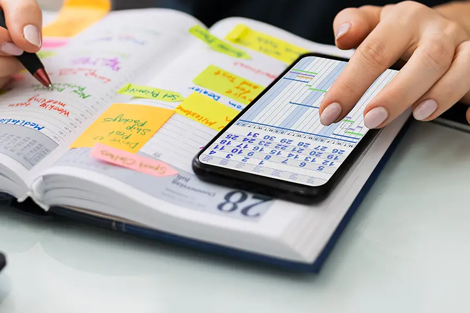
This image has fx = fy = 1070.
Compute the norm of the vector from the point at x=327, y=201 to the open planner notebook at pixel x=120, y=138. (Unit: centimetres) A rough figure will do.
approx. 10 cm
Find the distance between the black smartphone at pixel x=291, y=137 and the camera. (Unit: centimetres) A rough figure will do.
approx. 50 cm
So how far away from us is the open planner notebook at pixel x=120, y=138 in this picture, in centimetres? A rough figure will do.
approx. 50 cm
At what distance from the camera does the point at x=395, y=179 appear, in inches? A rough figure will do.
approx. 20 in
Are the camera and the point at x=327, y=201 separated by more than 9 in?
yes
